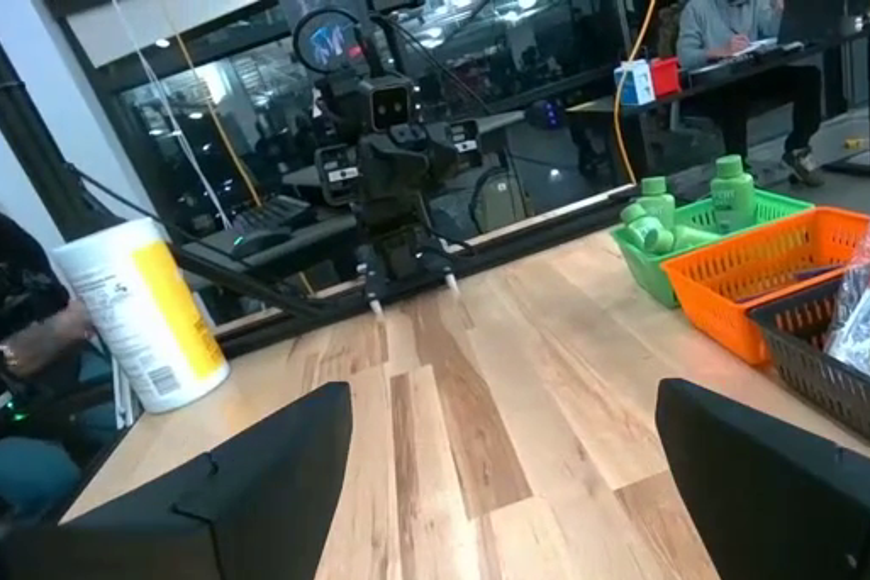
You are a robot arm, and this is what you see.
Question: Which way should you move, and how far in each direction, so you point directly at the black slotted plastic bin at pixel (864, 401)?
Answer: Right: 197 mm; down: 90 mm

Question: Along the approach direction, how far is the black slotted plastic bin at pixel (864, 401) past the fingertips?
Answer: 151 mm

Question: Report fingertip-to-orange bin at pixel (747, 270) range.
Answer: 428 mm

